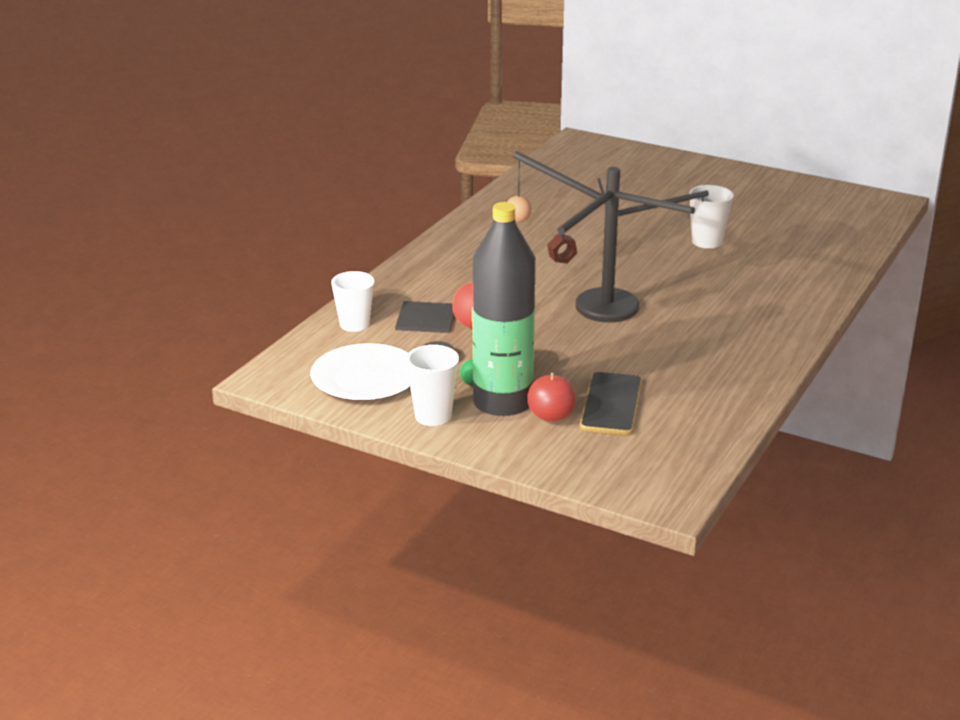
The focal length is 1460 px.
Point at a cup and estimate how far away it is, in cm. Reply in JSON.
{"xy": [432, 383], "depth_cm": 205.1}
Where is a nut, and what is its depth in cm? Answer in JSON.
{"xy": [567, 253], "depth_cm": 221.6}
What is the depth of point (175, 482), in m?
3.018
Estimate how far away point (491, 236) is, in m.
2.006
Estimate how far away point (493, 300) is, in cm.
202.5
